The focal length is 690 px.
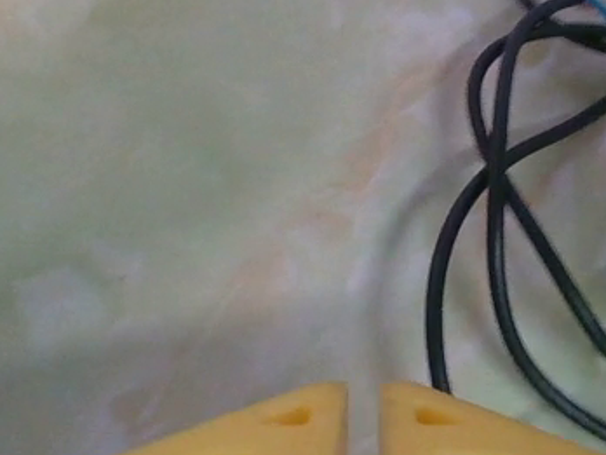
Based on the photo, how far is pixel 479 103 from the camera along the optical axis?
5.71 inches

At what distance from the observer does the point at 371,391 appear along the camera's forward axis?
0.129 m

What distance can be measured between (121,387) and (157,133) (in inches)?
2.02

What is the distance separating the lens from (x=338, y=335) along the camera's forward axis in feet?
0.434

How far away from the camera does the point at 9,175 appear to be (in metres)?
0.141

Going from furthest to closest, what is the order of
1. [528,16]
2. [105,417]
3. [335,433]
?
1. [528,16]
2. [105,417]
3. [335,433]

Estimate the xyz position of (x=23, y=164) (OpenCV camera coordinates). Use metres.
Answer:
(-0.056, -0.013, 0.142)

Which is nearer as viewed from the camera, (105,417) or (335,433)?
(335,433)

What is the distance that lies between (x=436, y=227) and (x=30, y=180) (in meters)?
0.083

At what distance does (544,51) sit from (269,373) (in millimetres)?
97

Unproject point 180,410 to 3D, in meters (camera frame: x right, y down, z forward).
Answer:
(-0.022, 0.032, 0.127)

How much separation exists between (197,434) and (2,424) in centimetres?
6.4

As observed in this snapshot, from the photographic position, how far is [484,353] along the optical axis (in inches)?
5.20

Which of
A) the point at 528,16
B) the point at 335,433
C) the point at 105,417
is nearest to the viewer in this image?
the point at 335,433

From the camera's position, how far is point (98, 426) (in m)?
0.126

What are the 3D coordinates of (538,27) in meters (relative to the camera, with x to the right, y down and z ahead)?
(0.055, -0.046, 0.152)

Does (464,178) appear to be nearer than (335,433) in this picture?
No

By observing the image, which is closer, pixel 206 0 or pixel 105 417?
pixel 105 417

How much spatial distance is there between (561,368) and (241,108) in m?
0.084

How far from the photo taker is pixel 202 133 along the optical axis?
5.74 inches

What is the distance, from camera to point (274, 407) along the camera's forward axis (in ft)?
0.277

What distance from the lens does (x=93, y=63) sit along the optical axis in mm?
150
